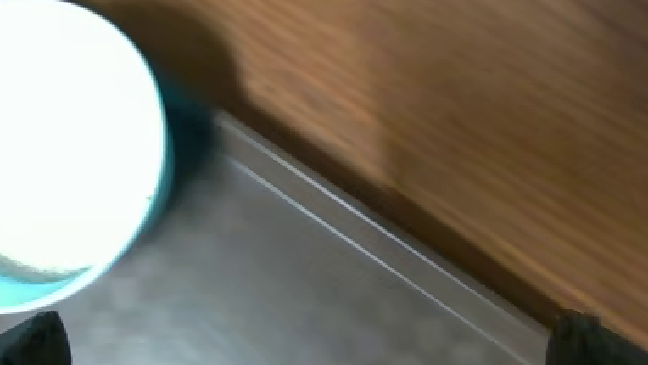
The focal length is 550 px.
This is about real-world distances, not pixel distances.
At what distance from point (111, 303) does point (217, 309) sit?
47 mm

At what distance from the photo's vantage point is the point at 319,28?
0.25 metres

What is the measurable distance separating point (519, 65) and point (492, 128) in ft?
0.10

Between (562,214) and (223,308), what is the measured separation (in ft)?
0.49

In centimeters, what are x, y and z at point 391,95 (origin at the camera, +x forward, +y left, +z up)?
(24.4, -2.9, 3.8)

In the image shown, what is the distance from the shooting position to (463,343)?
230 millimetres

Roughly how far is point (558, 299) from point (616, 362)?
0.17m

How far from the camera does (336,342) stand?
23.2 centimetres

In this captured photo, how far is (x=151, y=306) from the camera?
0.23 m

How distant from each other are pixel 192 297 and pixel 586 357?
7.01 inches

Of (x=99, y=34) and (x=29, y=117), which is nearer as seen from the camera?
(x=99, y=34)

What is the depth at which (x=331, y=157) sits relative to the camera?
0.24 meters

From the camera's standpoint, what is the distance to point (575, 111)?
241 millimetres

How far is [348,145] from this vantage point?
0.793ft

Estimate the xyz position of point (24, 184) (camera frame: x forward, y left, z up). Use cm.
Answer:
(23.2, 13.0, -0.1)

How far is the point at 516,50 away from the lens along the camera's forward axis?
24.4cm

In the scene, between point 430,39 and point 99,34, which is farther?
point 430,39

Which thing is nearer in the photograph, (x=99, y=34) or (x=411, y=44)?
(x=99, y=34)

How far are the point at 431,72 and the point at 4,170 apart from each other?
19.2 centimetres

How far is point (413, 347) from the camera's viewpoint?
0.757 ft

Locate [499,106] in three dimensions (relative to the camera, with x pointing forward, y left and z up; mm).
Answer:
(242, -76, 33)
